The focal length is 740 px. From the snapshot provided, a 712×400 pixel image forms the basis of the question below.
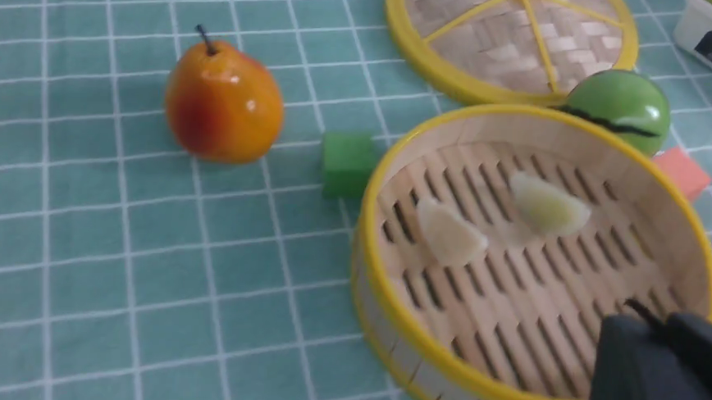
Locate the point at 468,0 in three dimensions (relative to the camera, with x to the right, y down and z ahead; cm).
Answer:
(9.8, -17.3, 63.7)

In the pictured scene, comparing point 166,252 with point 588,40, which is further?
point 588,40

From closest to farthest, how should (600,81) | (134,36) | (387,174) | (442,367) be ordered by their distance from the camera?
(442,367)
(387,174)
(600,81)
(134,36)

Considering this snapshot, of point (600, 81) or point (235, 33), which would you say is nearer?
point (600, 81)

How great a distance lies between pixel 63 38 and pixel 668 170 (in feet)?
1.526

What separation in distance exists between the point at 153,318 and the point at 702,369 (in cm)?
40.0

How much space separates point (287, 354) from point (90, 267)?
136mm

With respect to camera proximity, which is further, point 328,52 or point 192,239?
point 328,52

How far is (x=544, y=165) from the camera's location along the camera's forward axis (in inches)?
20.94

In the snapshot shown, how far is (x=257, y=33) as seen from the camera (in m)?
0.610

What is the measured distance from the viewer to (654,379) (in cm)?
9.5

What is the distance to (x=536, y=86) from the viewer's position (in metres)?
0.587

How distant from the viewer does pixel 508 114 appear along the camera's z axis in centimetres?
51.2

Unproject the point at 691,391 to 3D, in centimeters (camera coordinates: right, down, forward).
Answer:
(4.2, 2.4, 9.3)

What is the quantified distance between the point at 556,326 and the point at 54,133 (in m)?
0.365

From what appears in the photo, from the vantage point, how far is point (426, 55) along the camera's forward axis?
60.1cm

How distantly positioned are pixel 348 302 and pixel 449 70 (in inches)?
8.65

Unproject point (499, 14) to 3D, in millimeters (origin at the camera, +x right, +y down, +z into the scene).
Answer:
(123, -159, 629)

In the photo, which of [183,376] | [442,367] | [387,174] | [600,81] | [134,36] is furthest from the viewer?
[134,36]

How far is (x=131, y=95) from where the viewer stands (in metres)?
0.555

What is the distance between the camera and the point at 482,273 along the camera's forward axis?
472mm

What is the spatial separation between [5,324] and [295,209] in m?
0.191

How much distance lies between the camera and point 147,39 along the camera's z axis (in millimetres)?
589
